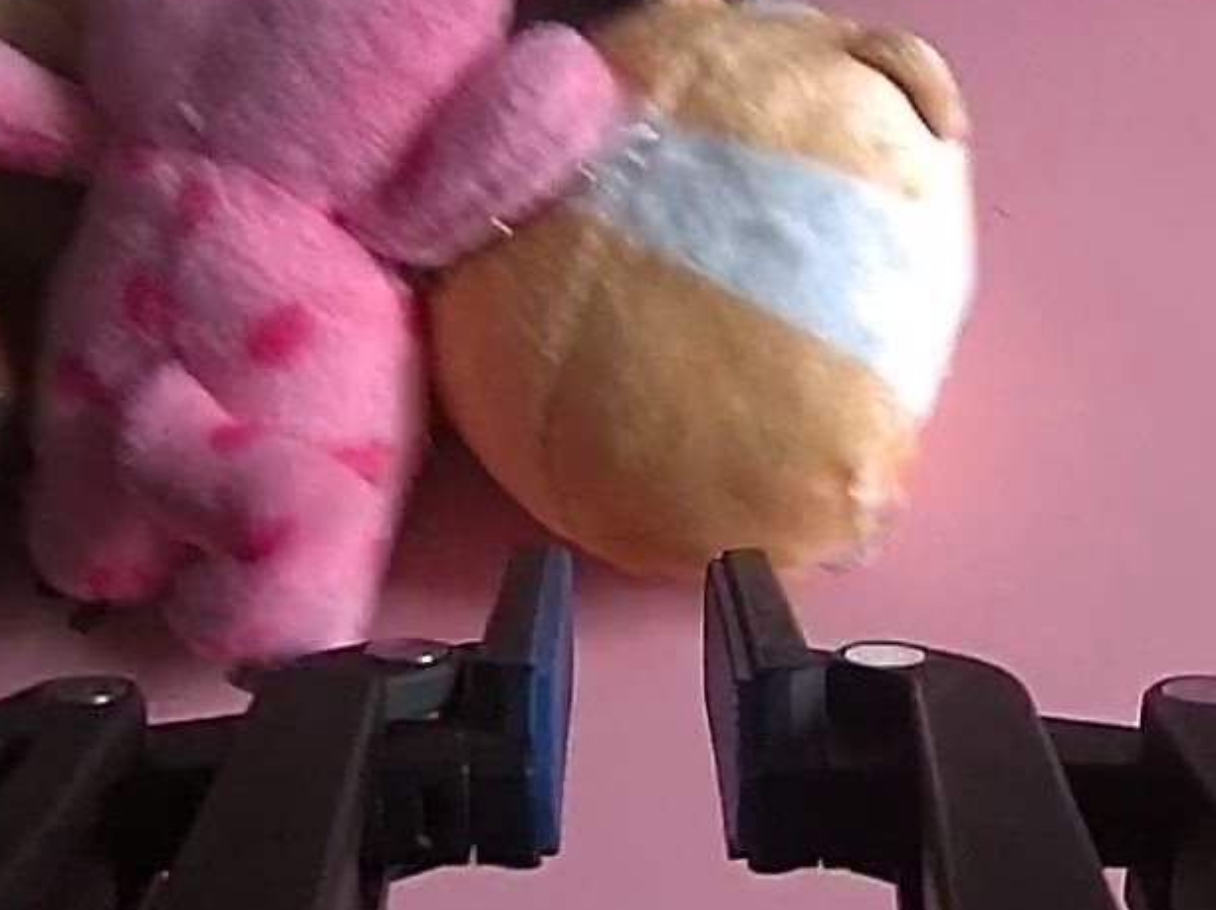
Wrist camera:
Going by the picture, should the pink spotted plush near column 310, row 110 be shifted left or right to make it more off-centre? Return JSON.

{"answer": "left"}

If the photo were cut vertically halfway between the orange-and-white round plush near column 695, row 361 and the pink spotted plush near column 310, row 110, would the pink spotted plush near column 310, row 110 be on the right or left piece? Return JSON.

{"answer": "left"}

